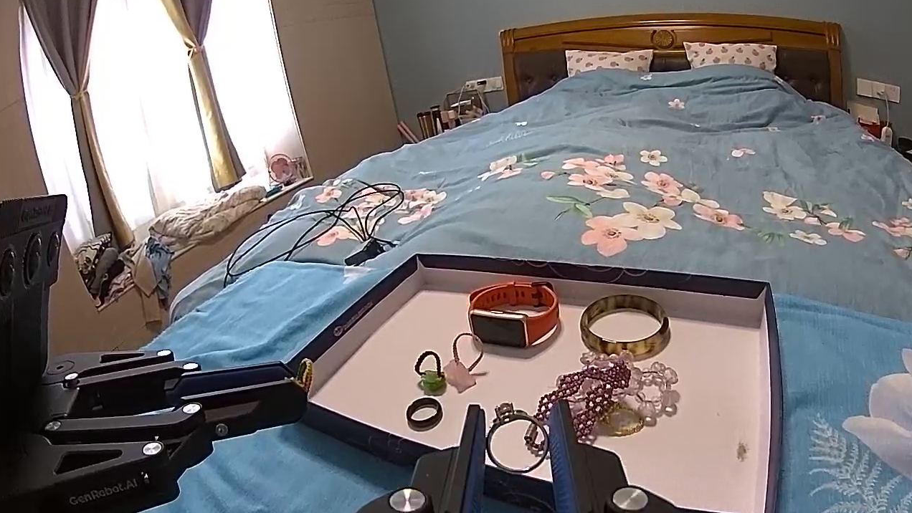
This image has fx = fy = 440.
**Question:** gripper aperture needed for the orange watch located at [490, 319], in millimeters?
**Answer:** 63 millimeters

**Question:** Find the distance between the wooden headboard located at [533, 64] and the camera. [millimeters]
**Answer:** 2130 millimeters

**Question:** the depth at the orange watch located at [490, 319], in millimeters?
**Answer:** 302 millimeters

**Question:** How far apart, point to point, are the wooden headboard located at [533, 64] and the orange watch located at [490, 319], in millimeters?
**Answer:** 2272 millimeters

